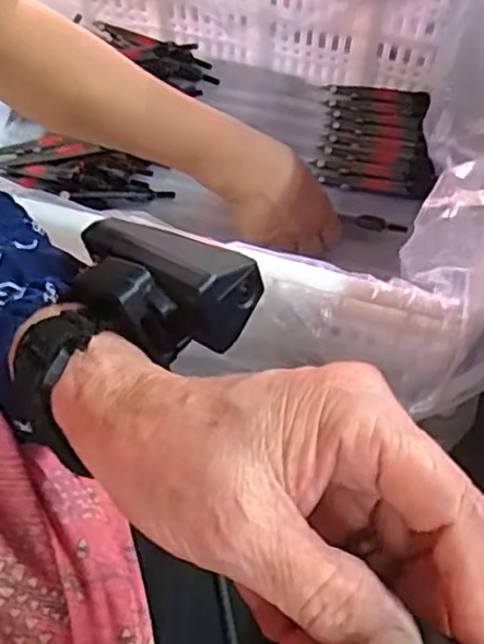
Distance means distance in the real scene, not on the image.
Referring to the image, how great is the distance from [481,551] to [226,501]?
62 millimetres

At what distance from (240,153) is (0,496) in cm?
33.7

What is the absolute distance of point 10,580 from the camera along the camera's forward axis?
240 millimetres

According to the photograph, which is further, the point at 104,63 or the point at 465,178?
the point at 104,63

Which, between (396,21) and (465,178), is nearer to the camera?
(465,178)

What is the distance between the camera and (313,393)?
0.611ft

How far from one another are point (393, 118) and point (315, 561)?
0.575 metres

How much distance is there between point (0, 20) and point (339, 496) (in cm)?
34.8

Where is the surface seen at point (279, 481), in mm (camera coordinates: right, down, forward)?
(10, 41, 183)

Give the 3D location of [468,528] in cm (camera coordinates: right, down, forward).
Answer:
(5.4, 4.9, 16.9)

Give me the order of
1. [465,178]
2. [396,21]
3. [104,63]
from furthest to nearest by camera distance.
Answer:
[396,21] → [104,63] → [465,178]

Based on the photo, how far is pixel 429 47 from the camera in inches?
24.96

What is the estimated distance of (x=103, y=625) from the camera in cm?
30.6

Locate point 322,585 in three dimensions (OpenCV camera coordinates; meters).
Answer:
(0.020, 0.064, 0.173)

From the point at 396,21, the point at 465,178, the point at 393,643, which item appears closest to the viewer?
the point at 393,643

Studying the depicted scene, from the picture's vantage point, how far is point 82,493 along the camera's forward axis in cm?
34.6

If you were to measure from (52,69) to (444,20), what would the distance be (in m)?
0.359

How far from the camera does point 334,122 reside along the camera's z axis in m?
0.679

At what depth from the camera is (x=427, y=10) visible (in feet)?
1.976

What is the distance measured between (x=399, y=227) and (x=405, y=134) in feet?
0.352

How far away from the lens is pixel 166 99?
19.49 inches

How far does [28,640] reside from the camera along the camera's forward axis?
0.251 m

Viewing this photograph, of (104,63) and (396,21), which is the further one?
(396,21)
